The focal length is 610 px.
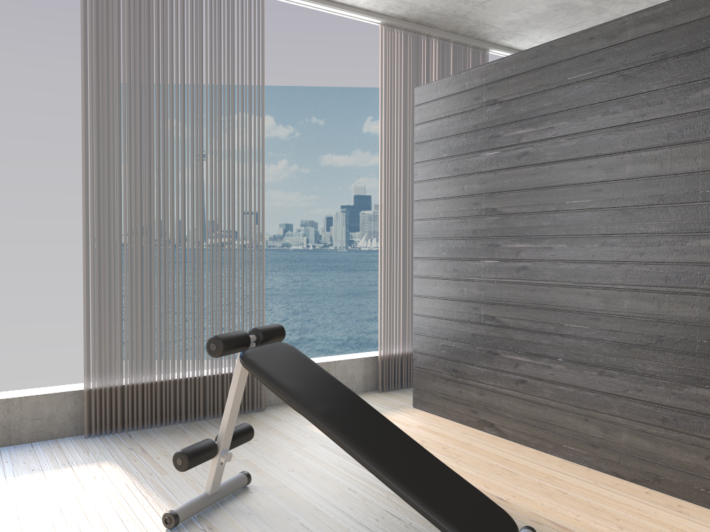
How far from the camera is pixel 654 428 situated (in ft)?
8.95

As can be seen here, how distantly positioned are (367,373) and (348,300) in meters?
28.8

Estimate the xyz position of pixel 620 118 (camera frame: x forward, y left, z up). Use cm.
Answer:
(284, -123, 68)

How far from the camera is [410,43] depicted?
4642mm

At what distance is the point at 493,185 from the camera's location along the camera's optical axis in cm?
351

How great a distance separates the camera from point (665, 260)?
2672 millimetres

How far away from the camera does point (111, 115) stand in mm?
3479

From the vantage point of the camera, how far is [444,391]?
12.7ft

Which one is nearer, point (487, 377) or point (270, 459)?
point (270, 459)

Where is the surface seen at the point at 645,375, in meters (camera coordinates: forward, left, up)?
(2.76, -1.31, -0.49)

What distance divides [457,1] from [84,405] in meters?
3.49

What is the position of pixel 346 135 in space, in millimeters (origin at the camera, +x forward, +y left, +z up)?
(33162, 467, 7049)

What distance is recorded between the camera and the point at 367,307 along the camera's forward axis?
33.5 m

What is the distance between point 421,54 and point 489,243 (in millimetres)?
1909

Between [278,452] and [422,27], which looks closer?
[278,452]

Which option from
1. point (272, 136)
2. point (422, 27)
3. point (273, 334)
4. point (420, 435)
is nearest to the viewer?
point (273, 334)

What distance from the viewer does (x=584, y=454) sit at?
3030 millimetres

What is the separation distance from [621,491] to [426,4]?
3279 mm

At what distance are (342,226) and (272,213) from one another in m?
3.83

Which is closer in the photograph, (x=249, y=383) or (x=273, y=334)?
(x=273, y=334)

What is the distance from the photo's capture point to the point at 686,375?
8.54 feet

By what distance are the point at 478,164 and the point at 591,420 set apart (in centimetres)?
154

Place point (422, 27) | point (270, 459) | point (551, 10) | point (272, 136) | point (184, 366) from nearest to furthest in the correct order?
point (270, 459), point (184, 366), point (551, 10), point (422, 27), point (272, 136)
